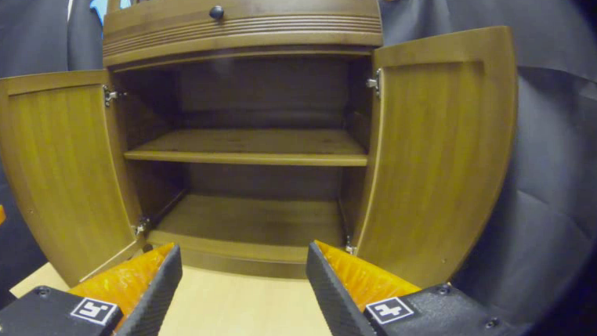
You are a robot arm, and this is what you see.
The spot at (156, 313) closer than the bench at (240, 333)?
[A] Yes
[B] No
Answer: A
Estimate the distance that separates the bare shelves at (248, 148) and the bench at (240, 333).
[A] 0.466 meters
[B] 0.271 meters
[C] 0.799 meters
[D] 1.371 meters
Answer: A
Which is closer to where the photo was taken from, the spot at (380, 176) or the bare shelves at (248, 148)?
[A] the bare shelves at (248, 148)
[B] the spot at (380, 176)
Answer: B
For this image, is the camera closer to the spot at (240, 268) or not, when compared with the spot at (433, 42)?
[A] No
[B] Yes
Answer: A
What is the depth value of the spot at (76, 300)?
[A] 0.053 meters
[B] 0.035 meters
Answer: A
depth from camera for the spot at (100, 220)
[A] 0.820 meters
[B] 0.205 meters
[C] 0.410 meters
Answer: C
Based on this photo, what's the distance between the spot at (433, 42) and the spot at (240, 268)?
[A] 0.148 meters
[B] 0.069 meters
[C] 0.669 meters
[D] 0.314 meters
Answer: C
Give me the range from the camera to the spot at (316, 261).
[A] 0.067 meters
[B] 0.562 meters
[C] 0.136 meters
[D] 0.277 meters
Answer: C
